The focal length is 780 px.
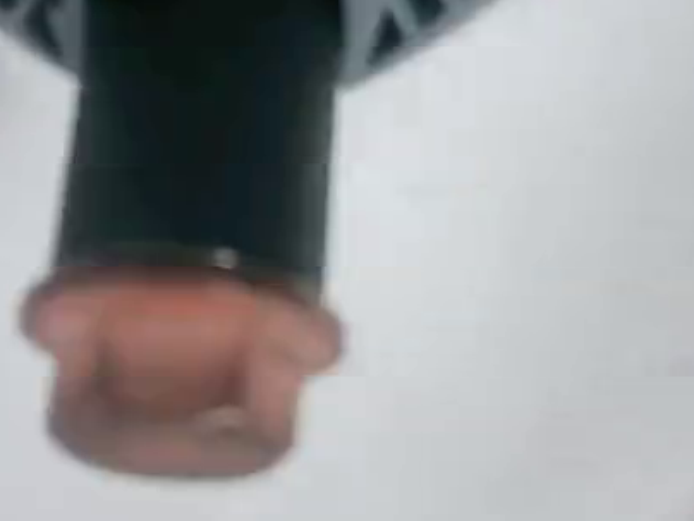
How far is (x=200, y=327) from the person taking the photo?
0.321ft

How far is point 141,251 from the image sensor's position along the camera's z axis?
99 mm

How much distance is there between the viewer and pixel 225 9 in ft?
0.345

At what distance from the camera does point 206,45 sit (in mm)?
103

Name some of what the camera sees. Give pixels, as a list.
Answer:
- black sleeve (196,143)

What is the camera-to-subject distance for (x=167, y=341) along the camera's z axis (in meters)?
0.098
